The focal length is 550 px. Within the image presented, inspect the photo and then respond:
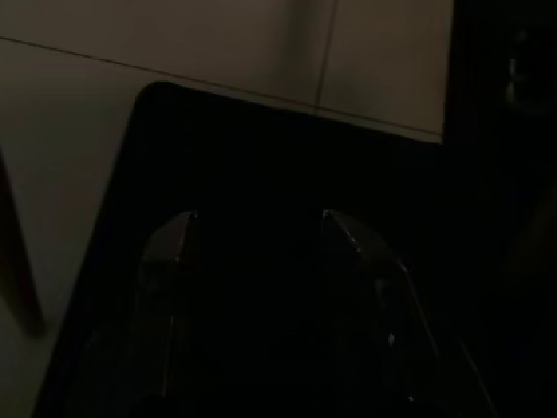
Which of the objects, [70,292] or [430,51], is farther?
[430,51]

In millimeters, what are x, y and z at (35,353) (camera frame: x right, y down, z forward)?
(-313, 185, 691)

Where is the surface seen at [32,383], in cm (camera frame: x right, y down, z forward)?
(-30.7, 21.8, 67.3)

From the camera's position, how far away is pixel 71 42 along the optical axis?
80.5cm

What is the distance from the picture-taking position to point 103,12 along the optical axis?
0.823 meters

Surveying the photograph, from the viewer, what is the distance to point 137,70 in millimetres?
806

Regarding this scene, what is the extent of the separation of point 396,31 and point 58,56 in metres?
0.536

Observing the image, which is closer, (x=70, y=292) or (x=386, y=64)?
(x=70, y=292)

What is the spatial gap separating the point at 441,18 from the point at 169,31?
0.439m

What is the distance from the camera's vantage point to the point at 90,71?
2.623 ft

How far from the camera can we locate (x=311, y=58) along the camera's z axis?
844 mm

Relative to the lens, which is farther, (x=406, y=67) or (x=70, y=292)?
(x=406, y=67)

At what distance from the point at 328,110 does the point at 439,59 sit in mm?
204

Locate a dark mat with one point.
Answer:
[260,168]

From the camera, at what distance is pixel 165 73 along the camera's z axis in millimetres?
809

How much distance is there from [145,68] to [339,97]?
298 millimetres

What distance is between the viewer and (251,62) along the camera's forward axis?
2.723ft

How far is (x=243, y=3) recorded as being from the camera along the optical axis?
857mm
